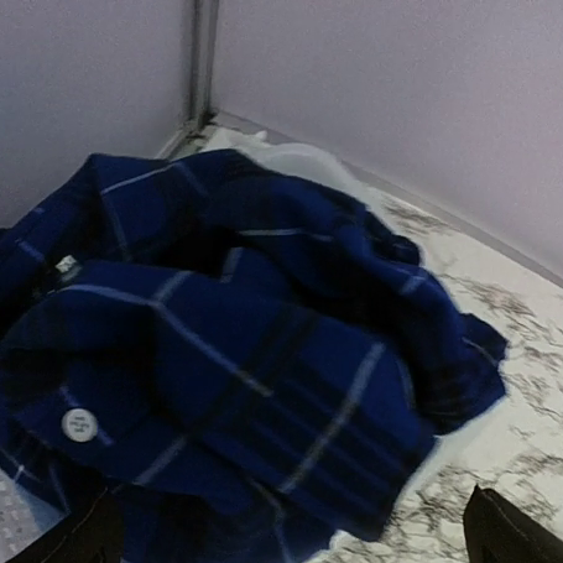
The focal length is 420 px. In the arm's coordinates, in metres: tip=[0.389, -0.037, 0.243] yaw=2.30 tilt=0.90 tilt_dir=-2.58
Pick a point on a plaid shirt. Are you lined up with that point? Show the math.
Plaid shirt: pixel (266, 358)
Going straight down, the gripper lands at: (260, 512)
Gap right in the image ≈ -0.001 m
Gap up in the image ≈ 0.056 m
Image right, in the arm's axes = (cos(yaw), sin(yaw)) = (cos(2.30), sin(2.30)) = (-0.666, 0.746)
Image up, in the arm's axes = (-sin(yaw), cos(yaw)) = (-0.746, -0.666)
Move = gap right · image right + gap up · image up = -0.001 · (-0.666, 0.746) + 0.056 · (-0.746, -0.666) = (-0.041, -0.038) m
Goal = tip + move = (0.389, -0.037) + (-0.041, -0.038) = (0.348, -0.075) m
Length of the move = √((-0.041)² + (-0.038)²) = 0.056 m
Lined up (within 0.02 m)? 0.056 ≥ 0.02, so no
